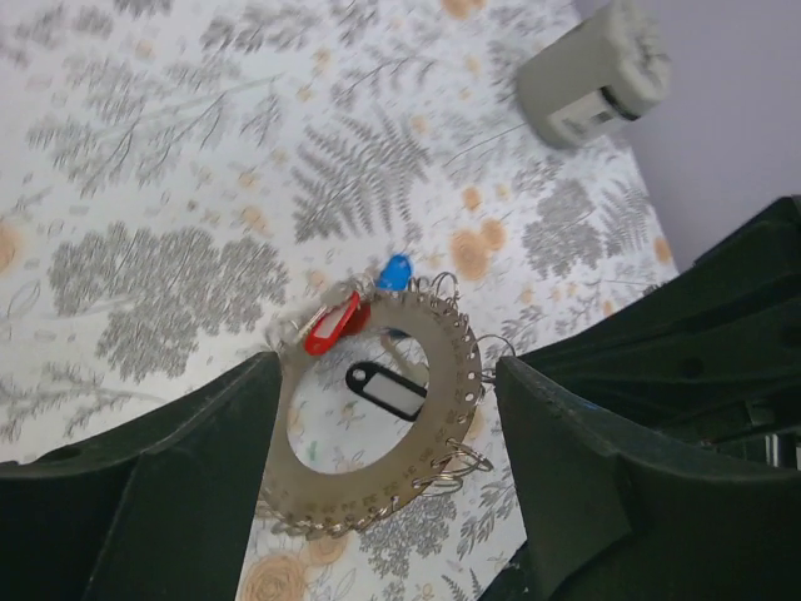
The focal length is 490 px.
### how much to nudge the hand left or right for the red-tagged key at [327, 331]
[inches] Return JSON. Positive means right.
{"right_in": -1.5}

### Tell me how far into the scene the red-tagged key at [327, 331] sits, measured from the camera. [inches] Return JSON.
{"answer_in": 11.6}

